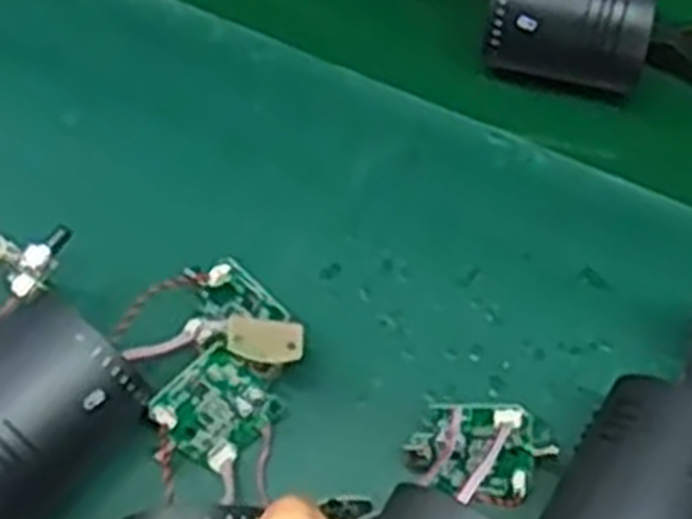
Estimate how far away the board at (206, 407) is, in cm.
41.2
